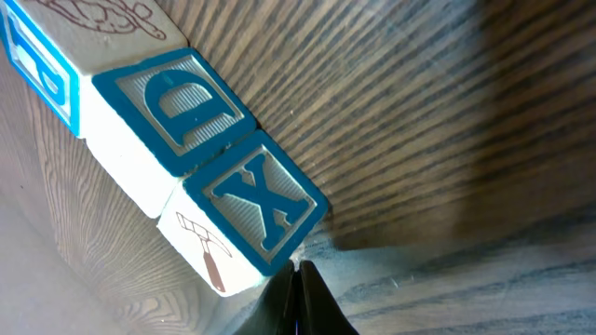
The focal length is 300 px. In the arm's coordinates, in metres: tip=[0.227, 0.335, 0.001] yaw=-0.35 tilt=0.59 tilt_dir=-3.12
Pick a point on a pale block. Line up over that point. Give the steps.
Pale block: pixel (249, 196)
Going straight down, the gripper lands at: (313, 250)
Gap right in the image ~ -0.010 m
Gap up in the image ~ 0.034 m
Image right, in the arm's axes = (cos(yaw), sin(yaw)) = (cos(-0.35), sin(-0.35)) = (0.939, -0.343)
Image up, in the arm's axes = (-sin(yaw), cos(yaw)) = (0.343, 0.939)
Move = gap right * image right + gap up * image up = -0.010 * (0.939, -0.343) + 0.034 * (0.343, 0.939) = (0.002, 0.035) m
Goal = tip + move = (0.227, 0.335) + (0.002, 0.035) = (0.229, 0.370) m
Distance to move = sqrt(0.002**2 + 0.035**2) = 0.035 m
Lined up before the move (within 0.02 m)? 0.035 >= 0.02, so no
